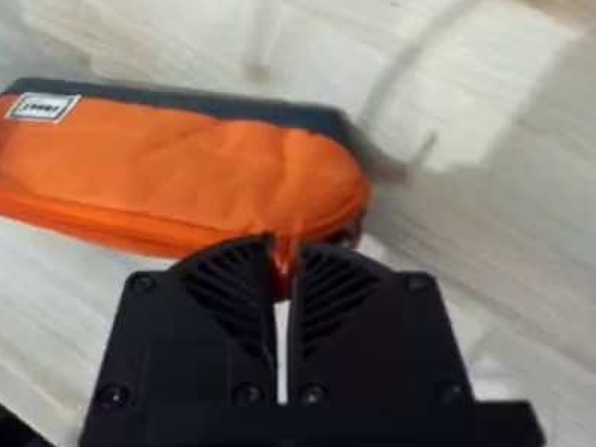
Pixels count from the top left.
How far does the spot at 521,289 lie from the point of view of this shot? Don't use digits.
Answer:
twenty-nine centimetres
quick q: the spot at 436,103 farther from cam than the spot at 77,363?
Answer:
nope
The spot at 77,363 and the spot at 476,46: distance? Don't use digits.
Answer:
thirty-six centimetres
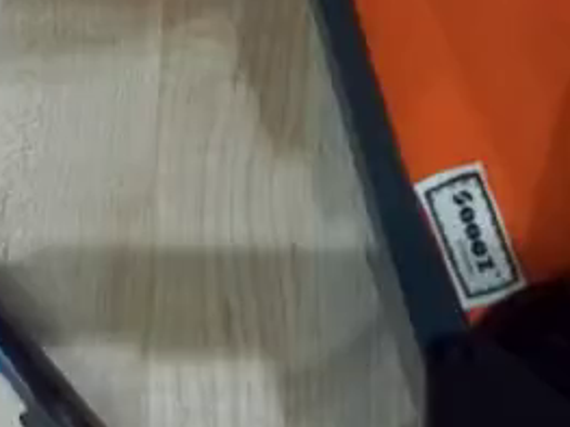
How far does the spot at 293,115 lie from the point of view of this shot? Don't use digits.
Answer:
twenty-six centimetres
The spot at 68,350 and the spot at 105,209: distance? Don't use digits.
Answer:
four centimetres
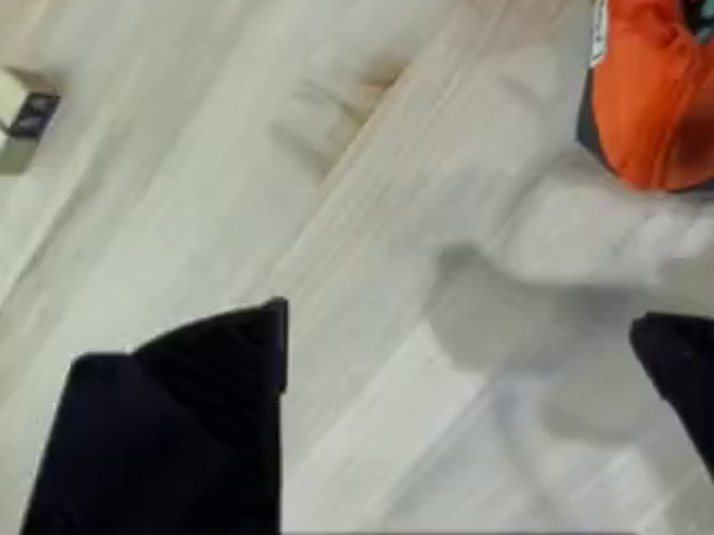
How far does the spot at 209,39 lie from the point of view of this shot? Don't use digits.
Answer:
forty-five centimetres
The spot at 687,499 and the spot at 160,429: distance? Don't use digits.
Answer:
thirty-one centimetres
